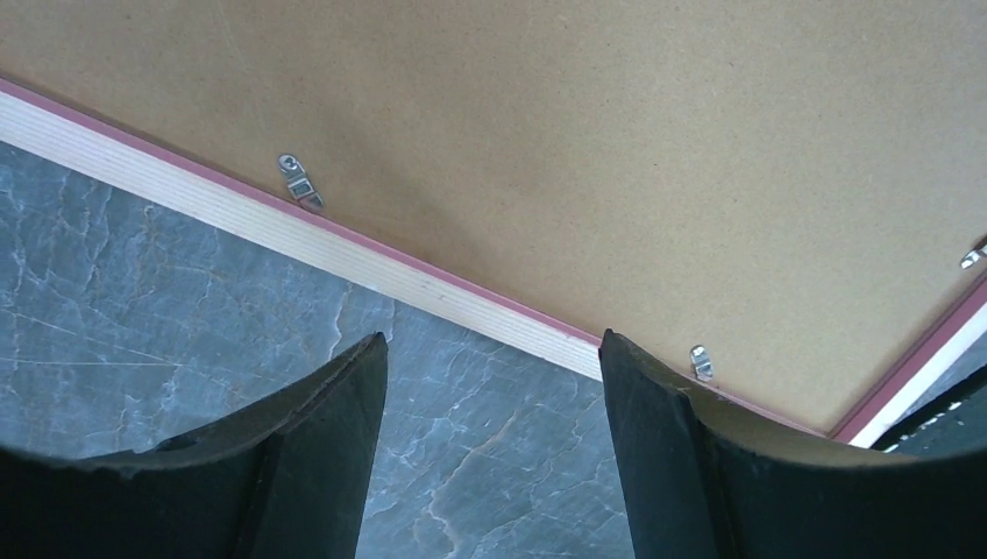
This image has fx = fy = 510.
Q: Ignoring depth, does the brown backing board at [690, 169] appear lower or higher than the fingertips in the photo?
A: The brown backing board at [690, 169] is higher in the photo.
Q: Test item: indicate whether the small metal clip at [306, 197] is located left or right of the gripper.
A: left
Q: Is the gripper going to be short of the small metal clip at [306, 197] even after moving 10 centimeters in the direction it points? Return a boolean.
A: false
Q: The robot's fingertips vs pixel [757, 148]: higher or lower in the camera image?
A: The robot's fingertips are lower in the camera image.
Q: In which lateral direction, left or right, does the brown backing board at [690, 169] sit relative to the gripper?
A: I'm going with right.
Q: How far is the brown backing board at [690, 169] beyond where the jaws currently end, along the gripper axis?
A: Approx. 8.3 centimeters.
